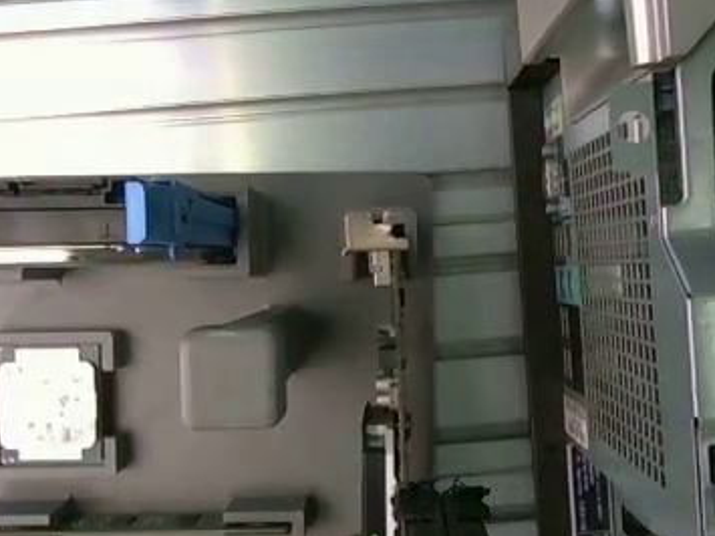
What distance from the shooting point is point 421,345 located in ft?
1.204

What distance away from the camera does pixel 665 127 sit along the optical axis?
216 mm

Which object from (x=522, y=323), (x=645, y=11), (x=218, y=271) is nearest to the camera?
(x=645, y=11)

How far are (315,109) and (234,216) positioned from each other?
0.075 metres

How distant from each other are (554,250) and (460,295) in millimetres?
49

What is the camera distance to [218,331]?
0.752 feet

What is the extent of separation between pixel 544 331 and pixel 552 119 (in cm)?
9.3

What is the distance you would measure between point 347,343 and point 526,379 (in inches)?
3.37

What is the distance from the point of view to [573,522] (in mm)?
352

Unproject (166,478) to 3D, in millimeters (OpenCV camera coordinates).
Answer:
(-88, 97, 369)

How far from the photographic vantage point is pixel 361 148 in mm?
371

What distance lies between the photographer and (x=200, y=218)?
26.7 cm

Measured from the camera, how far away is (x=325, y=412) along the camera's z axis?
36.7 centimetres

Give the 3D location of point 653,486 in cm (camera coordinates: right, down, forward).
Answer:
(9.1, 6.7, 23.8)

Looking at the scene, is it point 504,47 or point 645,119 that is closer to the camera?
point 645,119

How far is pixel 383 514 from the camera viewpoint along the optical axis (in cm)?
29.1

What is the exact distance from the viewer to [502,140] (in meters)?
0.368

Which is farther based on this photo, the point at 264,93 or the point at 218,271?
the point at 264,93

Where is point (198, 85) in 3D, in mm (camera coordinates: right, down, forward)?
(-74, -85, 375)

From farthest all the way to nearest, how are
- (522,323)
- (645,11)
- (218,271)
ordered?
1. (522,323)
2. (218,271)
3. (645,11)

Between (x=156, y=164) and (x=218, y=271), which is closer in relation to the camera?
(x=218, y=271)

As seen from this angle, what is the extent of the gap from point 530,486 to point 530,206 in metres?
0.132

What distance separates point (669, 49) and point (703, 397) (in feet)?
0.299
